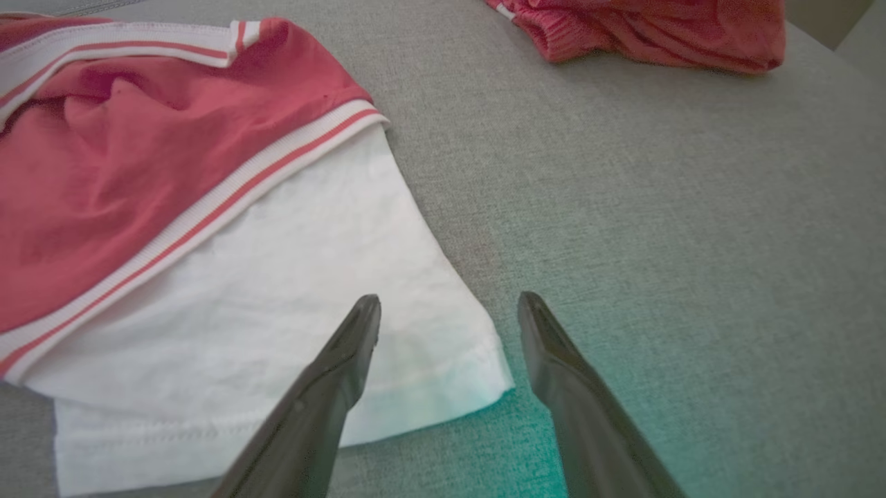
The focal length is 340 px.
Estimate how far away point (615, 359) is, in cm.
11.2
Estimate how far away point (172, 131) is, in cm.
12.3
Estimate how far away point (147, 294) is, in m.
0.116
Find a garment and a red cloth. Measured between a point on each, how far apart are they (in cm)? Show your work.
Garment: at (167, 364), depth ≈ 10.7 cm
Red cloth: at (690, 33), depth ≈ 16.8 cm
Offset across the image ≈ 26.5 cm
Depth offset = 16.8 - 10.7 = 6.1 cm
Total distance = sqrt(offset across the image^2 + depth offset^2) = sqrt(26.5^2 + 6.1^2) = 27.2 cm
